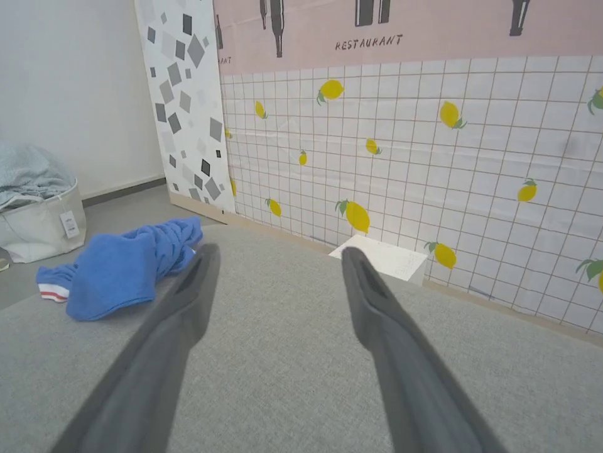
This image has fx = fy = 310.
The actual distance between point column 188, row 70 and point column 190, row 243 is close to 100 cm.
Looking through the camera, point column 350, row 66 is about 78 cm away.
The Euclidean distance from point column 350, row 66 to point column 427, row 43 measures 18 cm.
